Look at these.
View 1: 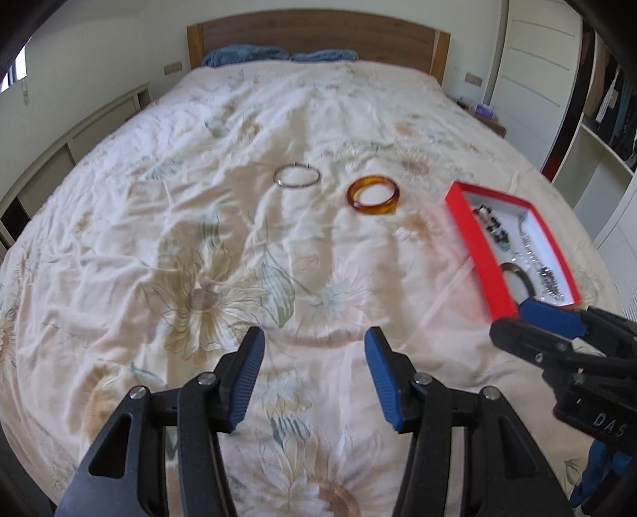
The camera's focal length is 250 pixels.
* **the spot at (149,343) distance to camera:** 177 millimetres
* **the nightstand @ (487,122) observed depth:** 1207 millimetres
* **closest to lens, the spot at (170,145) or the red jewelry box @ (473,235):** the red jewelry box @ (473,235)
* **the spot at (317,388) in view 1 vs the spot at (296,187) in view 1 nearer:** the spot at (317,388) in view 1
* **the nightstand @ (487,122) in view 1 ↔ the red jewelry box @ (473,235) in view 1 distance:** 1753 millimetres
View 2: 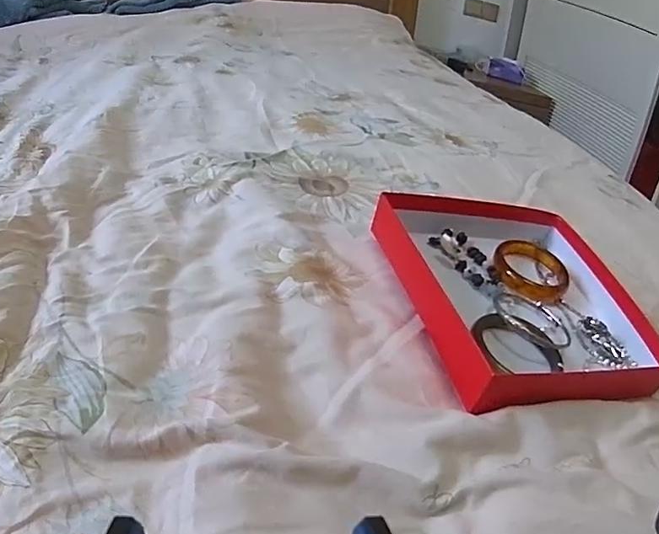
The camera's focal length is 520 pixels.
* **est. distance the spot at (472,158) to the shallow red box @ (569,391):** 413 millimetres
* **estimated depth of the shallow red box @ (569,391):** 314 millimetres
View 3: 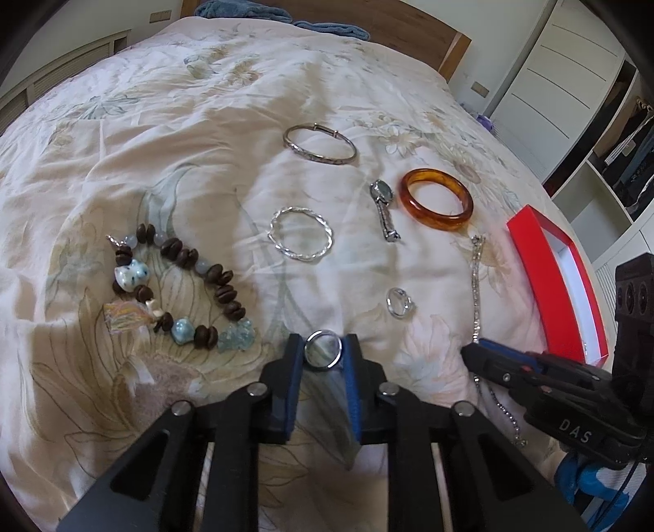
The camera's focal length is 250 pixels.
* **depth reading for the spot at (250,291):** 121 millimetres
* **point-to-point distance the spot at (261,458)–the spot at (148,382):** 55 millimetres
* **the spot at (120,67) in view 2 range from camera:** 924 millimetres
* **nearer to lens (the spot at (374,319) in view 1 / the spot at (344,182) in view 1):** the spot at (374,319) in view 1
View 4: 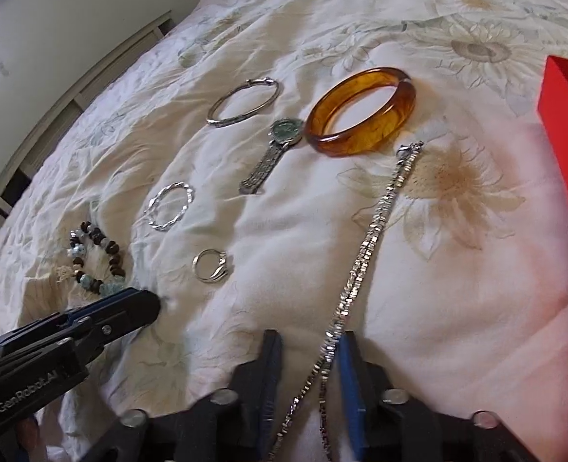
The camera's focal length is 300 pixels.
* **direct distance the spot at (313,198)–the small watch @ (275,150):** 59 millimetres
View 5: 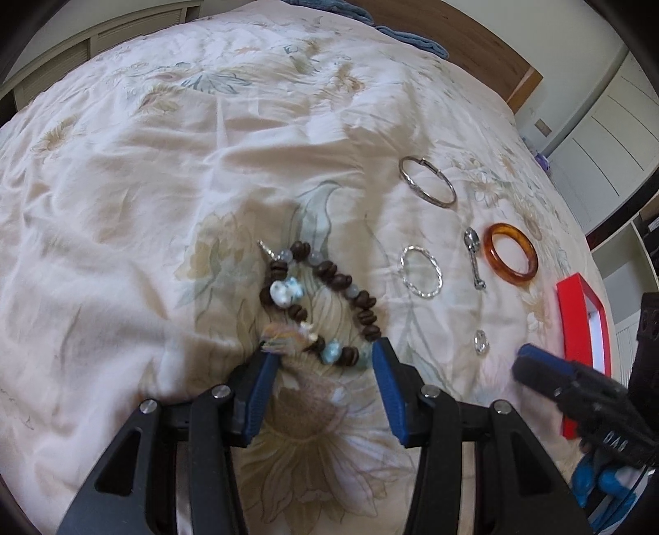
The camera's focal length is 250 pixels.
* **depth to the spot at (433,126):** 314 millimetres
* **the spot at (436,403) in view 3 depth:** 113 millimetres
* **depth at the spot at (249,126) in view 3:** 174 millimetres
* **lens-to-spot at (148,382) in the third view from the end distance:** 78 millimetres
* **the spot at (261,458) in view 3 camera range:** 78 millimetres
